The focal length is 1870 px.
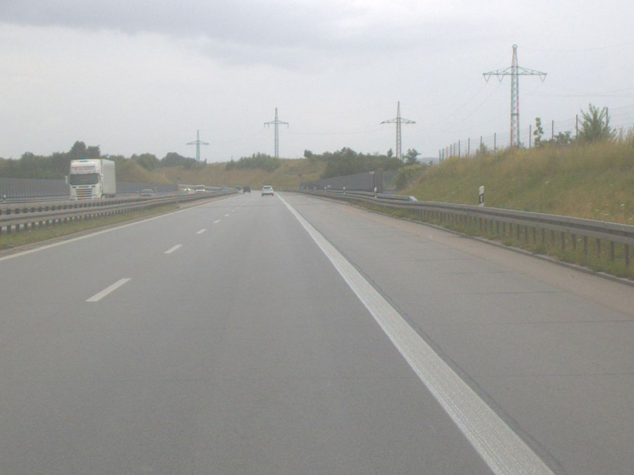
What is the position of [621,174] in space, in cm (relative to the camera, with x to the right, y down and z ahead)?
(807, -166, 4988)

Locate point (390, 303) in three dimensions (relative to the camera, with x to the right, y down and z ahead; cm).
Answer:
(92, 82, 2343)

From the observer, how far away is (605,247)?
3658 cm

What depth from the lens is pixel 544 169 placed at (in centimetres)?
6359

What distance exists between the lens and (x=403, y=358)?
53.9 feet

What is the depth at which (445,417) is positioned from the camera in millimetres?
12348

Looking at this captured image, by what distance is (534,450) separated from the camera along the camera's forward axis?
1082 centimetres

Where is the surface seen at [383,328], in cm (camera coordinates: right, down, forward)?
(69, 94, 1946)

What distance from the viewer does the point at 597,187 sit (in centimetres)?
4902

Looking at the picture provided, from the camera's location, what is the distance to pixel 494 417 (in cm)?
1231

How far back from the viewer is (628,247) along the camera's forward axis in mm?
31383

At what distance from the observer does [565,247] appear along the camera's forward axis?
38.3m
